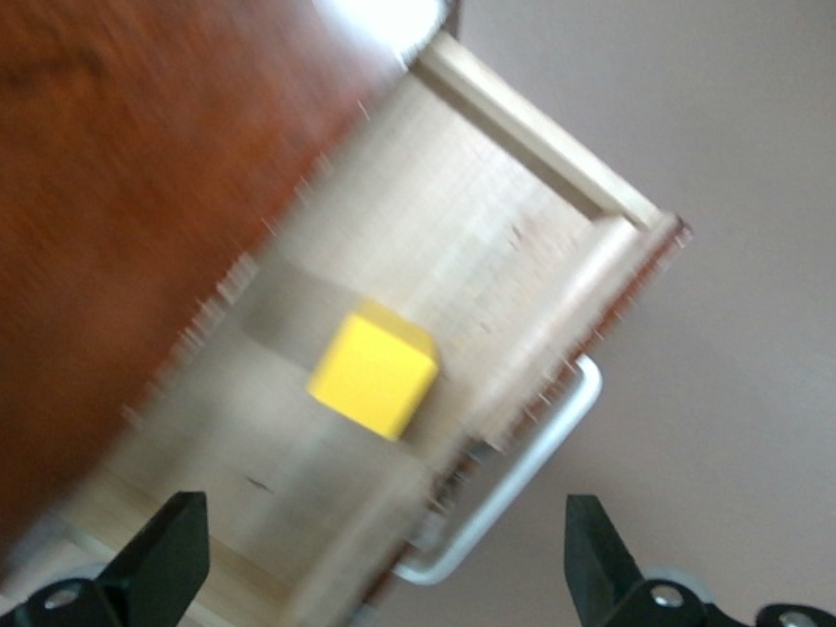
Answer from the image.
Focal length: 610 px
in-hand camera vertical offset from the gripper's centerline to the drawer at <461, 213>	8.6 cm up
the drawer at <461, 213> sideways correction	2.9 cm right
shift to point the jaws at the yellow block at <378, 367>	1.4 cm left, then 0.8 cm up
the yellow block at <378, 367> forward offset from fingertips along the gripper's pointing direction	14.1 cm
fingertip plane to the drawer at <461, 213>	18.4 cm
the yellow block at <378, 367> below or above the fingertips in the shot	above
